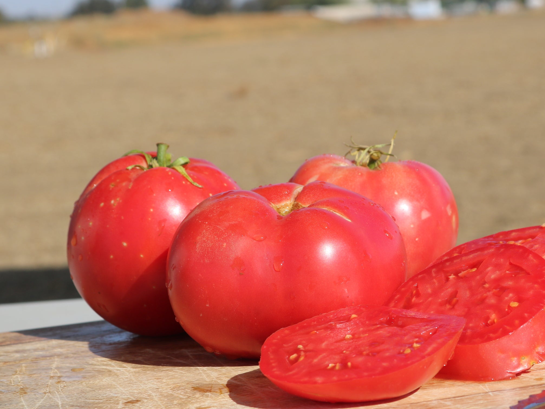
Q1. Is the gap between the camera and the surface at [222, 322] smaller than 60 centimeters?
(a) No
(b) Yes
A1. b

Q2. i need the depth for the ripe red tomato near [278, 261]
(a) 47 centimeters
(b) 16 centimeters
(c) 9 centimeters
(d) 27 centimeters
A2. a

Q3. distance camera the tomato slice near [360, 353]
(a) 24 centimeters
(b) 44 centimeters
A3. b

